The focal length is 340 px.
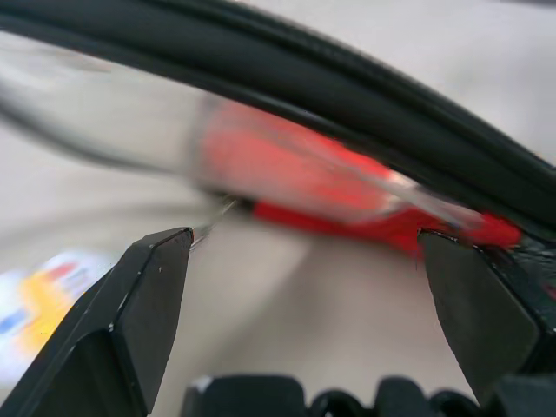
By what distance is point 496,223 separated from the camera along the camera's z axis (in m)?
0.089

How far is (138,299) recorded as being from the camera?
0.215 feet

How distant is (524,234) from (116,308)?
3.80 inches

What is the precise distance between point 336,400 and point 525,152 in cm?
6.8

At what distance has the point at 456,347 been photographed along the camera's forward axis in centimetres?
8.4

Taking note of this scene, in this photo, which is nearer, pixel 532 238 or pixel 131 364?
pixel 131 364

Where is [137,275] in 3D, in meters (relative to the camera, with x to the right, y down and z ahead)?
(-0.027, 0.013, 0.068)

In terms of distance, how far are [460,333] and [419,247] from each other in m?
0.028

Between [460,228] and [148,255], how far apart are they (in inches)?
3.18

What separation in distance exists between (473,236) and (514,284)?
0.090 feet

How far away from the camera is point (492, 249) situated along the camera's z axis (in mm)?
76

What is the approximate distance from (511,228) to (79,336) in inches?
3.91

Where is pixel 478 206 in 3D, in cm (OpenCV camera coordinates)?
(5.0, -0.1, 8.6)

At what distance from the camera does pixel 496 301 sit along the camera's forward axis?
0.068 m

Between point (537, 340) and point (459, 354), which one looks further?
point (459, 354)

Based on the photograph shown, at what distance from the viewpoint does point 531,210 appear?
8.3 cm

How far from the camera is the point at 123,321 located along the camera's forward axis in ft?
0.198

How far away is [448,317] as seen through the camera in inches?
3.42

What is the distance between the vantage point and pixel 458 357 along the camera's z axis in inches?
3.30

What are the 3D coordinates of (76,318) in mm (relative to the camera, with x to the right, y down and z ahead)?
(-36, 19, 61)
